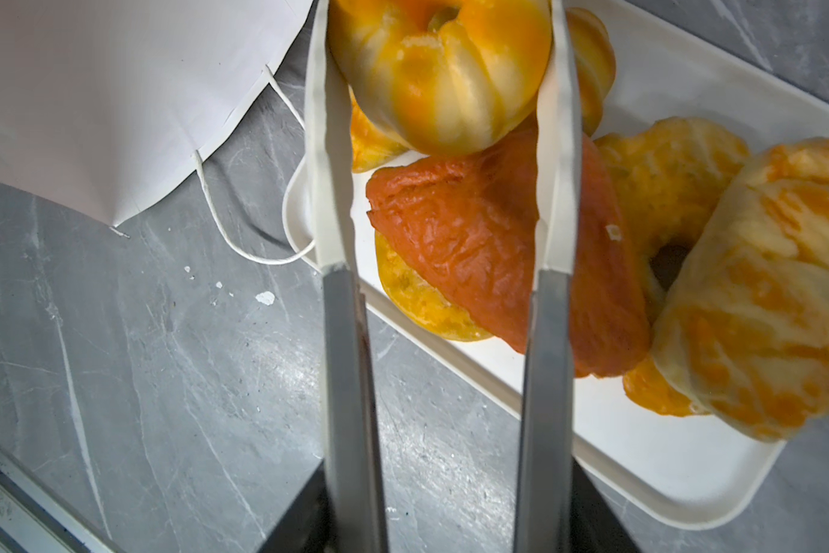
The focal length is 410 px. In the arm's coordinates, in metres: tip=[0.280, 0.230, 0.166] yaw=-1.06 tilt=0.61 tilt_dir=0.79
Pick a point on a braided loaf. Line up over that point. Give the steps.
Braided loaf: pixel (777, 294)
Spot straight below the gripper: (487, 363)
Offset right in the image ≈ 0.108 m
Offset up in the image ≈ 0.038 m
Image right, in the arm's axes = (cos(yaw), sin(yaw)) = (cos(-1.06), sin(-1.06)) = (0.489, -0.872)
Image up, in the arm's axes = (-sin(yaw), cos(yaw)) = (0.872, 0.489)
Move = offset right × image right + offset up × image up = 0.108 × (0.489, -0.872) + 0.038 × (0.872, 0.489) = (0.086, -0.076) m
New position = tip + move = (0.280, 0.230) + (0.086, -0.076) = (0.366, 0.154) m
Length of the move = √(0.086² + (-0.076)²) = 0.115 m
Already lined up (within 0.02 m)? 0.115 ≥ 0.02, so no
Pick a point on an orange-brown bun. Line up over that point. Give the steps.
Orange-brown bun: pixel (496, 250)
Spot straight below the gripper: (487, 363)
Offset right in the image ≈ 0.011 m
Offset up in the image ≈ 0.055 m
Image right, in the arm's axes = (cos(yaw), sin(yaw)) = (cos(-1.06), sin(-1.06)) = (0.489, -0.872)
Image up, in the arm's axes = (-sin(yaw), cos(yaw)) = (0.872, 0.489)
Move = offset right × image right + offset up × image up = 0.011 × (0.489, -0.872) + 0.055 × (0.872, 0.489) = (0.053, 0.017) m
New position = tip + move = (0.280, 0.230) + (0.053, 0.017) = (0.333, 0.247) m
Length of the move = √(0.053² + 0.017²) = 0.056 m
Already lined up (within 0.02 m)? 0.056 ≥ 0.02, so no
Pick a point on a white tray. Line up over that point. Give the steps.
White tray: pixel (684, 456)
Spot straight below the gripper: (487, 363)
Offset right in the image ≈ 0.106 m
Offset up in the image ≈ -0.044 m
Image right, in the arm's axes = (cos(yaw), sin(yaw)) = (cos(-1.06), sin(-1.06)) = (0.489, -0.872)
Image up, in the arm's axes = (-sin(yaw), cos(yaw)) = (0.872, 0.489)
Move = offset right × image right + offset up × image up = 0.106 × (0.489, -0.872) + (-0.044) × (0.872, 0.489) = (0.013, -0.114) m
New position = tip + move = (0.280, 0.230) + (0.013, -0.114) = (0.293, 0.116) m
Length of the move = √(0.013² + (-0.114)²) = 0.115 m
Already lined up (within 0.02 m)? 0.115 ≥ 0.02, so no
